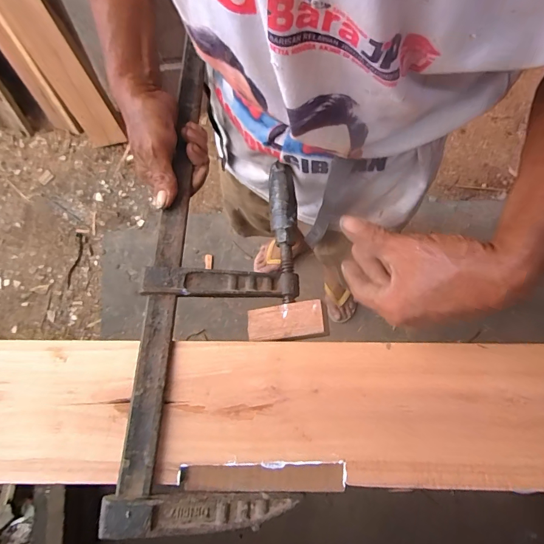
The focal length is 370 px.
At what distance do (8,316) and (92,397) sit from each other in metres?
1.172

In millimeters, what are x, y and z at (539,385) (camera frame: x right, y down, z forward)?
(256, 108, 347)

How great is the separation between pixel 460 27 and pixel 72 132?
5.190ft

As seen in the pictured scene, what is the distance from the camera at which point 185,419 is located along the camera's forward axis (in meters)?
0.358

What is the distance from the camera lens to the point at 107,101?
1276 mm

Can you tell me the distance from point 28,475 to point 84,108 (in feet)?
4.107

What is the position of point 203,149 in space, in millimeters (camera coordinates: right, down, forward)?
(-78, -143, 428)

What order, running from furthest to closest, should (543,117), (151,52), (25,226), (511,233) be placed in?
(25,226), (151,52), (543,117), (511,233)

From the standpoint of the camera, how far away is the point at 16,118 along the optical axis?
54.96 inches

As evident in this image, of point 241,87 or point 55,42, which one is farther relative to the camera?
point 55,42

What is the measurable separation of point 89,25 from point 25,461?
4.170 ft

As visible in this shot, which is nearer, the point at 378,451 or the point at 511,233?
the point at 511,233

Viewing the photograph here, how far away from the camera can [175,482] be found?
0.345m

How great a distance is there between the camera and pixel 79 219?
1373 mm

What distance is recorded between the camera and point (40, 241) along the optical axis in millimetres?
1367

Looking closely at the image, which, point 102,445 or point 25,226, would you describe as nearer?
point 102,445

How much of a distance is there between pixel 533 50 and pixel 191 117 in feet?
1.162

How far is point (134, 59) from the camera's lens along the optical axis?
1.248 ft

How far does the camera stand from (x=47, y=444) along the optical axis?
0.361 metres

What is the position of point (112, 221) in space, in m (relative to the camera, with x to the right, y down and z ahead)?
(-0.576, -0.186, 1.364)

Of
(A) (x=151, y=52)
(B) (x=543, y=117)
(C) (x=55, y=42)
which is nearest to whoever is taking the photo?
(B) (x=543, y=117)

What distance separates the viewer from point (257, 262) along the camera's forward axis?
4.050 ft

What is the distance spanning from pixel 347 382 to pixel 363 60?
276 millimetres
